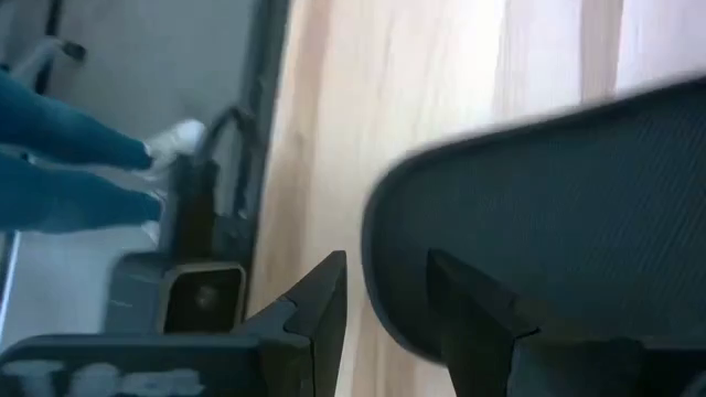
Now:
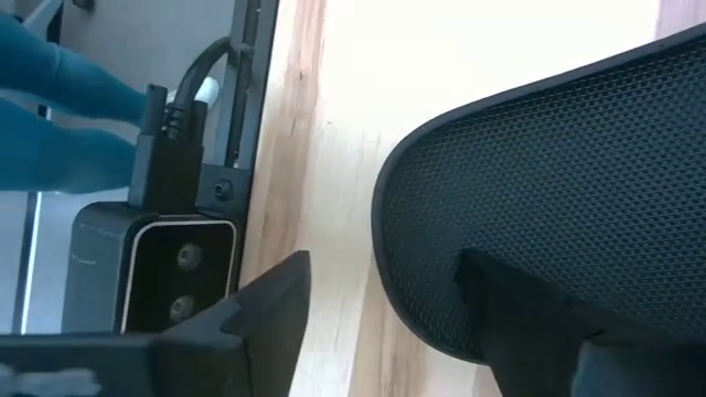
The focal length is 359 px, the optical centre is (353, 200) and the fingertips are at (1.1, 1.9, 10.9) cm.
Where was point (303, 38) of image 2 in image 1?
[302, 107]
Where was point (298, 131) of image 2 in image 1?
[299, 185]
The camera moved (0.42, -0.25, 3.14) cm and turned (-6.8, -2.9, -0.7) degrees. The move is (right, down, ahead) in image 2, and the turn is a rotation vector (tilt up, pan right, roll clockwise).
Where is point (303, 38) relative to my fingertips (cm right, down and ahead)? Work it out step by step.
In image 1: (302, 107)
Lens distortion: small, but the shift is too small to rely on once the turn is undone
Estimated depth ≈ 12.4 cm
Right of the camera = (x − centre x) × depth / focal length = (303 − 353) × 12.4 / 359 = -1.7 cm
Down from the camera = (y − centre y) × depth / focal length = (38 − 200) × 12.4 / 359 = -5.6 cm
Offset = (right, down, depth) − fingertips = (-1.7, -5.6, 12.4) − (1.1, 1.9, 10.9) = (-2.8, -7.5, 1.5) cm
Between the fingers? no
